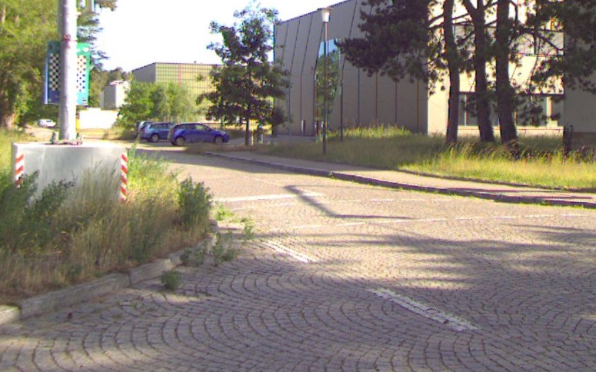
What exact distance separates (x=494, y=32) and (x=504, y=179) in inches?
443

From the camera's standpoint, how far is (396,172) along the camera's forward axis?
65.0 feet

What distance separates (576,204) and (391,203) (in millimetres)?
3740

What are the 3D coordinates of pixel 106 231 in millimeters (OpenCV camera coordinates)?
(-1975, 441, 7939)

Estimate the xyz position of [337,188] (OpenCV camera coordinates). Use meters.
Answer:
(0.82, 0.04, 15.44)

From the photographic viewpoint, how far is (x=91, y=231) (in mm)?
7921

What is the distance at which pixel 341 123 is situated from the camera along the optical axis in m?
48.7

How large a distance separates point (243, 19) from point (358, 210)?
28.6 meters

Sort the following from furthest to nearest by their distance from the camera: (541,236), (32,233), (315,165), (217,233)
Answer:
(315,165), (541,236), (217,233), (32,233)

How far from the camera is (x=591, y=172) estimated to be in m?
17.5

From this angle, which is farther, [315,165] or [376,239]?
[315,165]

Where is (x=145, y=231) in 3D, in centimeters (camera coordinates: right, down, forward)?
(-160, 45, 814)

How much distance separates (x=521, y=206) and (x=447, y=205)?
1.31 m

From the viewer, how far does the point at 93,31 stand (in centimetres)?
3834

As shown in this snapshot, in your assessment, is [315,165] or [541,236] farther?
[315,165]

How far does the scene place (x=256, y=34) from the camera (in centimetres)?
3805

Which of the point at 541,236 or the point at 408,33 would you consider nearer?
the point at 541,236

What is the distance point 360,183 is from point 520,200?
3948 millimetres

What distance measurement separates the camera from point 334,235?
9.54 meters

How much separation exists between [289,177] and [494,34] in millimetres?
13279

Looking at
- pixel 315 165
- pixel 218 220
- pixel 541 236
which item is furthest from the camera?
pixel 315 165

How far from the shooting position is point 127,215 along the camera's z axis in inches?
299

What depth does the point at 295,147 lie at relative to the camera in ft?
98.3
